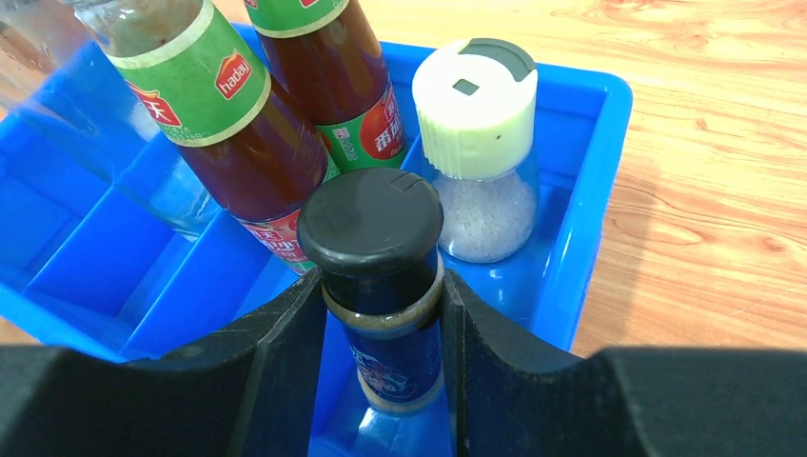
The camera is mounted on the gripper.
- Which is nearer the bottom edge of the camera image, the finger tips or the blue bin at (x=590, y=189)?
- the finger tips
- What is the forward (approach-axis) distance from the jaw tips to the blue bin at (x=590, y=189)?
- 3 centimetres
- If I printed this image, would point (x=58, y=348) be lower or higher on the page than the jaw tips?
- lower
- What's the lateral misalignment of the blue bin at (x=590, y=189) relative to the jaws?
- 8 centimetres right
